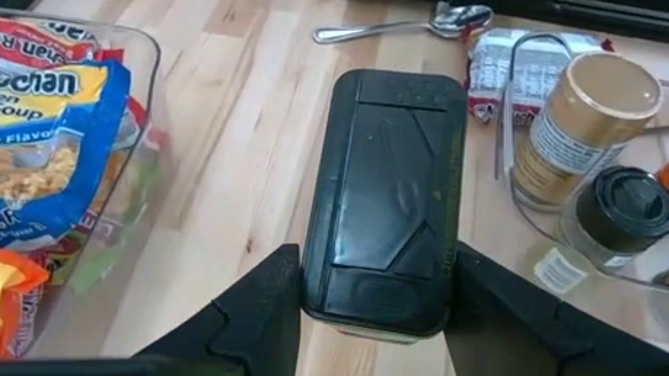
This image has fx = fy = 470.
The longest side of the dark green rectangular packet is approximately 2.3 in.
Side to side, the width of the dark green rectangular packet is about 1.2 in.
